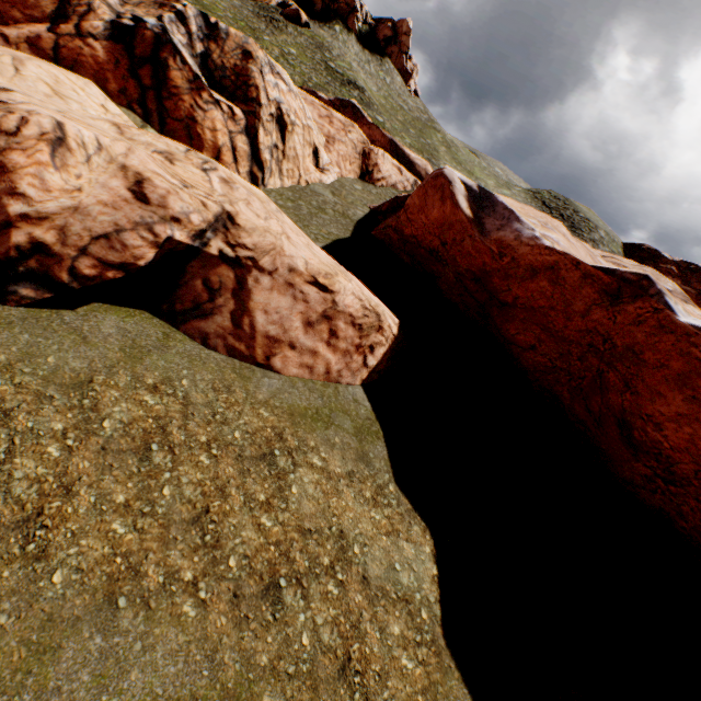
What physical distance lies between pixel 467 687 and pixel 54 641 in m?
8.16

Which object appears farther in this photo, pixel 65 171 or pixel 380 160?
pixel 380 160

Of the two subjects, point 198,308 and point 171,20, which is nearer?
point 198,308

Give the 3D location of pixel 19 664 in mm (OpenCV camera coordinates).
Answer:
(-5107, 4837, 5402)

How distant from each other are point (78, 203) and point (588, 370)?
18763 millimetres

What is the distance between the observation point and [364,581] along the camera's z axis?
330 inches

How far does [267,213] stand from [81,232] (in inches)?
240

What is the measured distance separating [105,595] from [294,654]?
3712 mm

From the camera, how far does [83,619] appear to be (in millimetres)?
6012

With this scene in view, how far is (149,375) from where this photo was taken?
9.50 meters

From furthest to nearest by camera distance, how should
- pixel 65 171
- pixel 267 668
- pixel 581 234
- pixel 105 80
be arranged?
1. pixel 581 234
2. pixel 105 80
3. pixel 65 171
4. pixel 267 668

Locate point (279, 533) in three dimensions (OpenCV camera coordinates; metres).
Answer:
(-1.67, 4.35, 8.30)

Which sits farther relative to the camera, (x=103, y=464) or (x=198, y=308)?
(x=198, y=308)

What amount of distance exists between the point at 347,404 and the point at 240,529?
517cm

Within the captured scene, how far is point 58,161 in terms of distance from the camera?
8.98 m

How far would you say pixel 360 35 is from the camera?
58531mm

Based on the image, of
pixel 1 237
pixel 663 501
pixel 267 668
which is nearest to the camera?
pixel 267 668

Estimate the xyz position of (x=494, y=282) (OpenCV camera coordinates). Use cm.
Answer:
(692, -329, 1684)

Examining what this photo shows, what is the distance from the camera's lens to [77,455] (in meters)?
7.53

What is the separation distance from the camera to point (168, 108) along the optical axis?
16.8 metres

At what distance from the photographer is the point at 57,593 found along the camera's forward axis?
19.9 feet

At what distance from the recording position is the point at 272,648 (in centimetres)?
684

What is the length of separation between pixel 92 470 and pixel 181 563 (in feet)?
9.01
